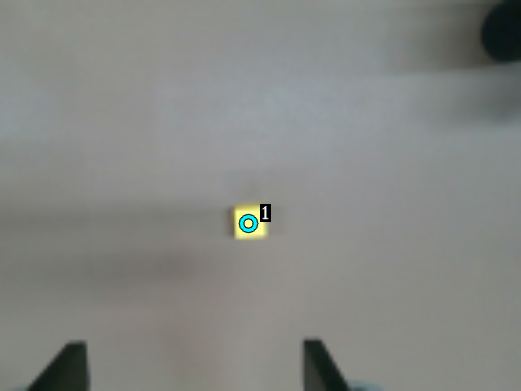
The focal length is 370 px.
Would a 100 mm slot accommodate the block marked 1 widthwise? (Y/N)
Y
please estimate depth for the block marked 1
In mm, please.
598 mm
